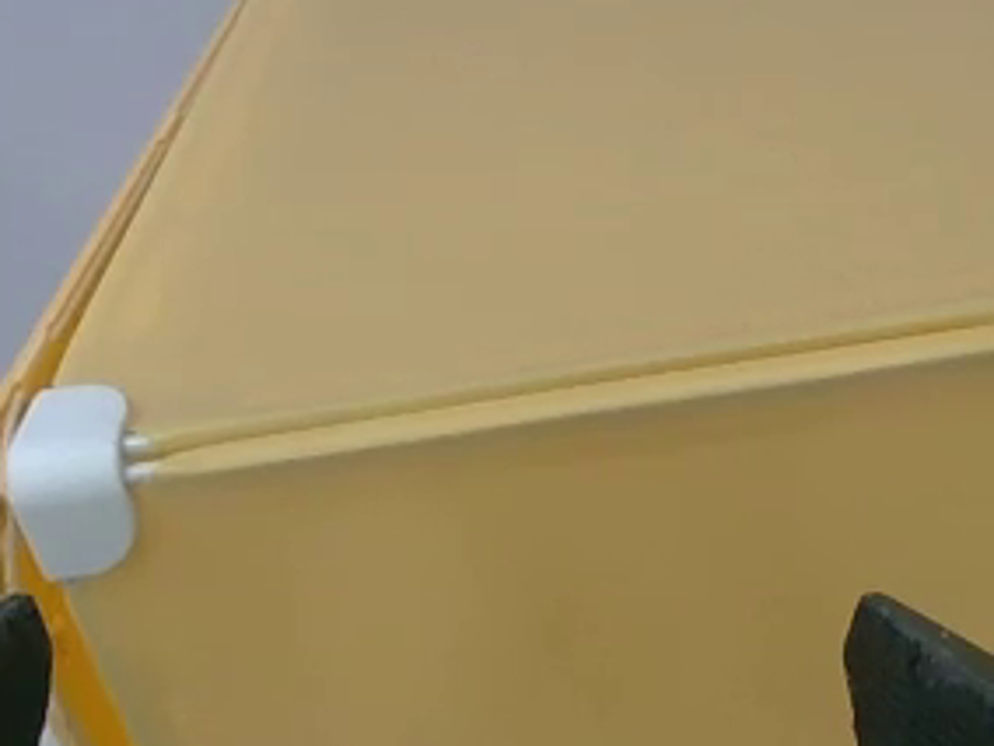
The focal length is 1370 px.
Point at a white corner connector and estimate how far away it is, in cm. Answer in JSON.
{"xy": [68, 499], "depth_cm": 24.5}
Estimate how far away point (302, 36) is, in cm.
42.5
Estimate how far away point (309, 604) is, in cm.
25.8
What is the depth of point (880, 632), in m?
0.135
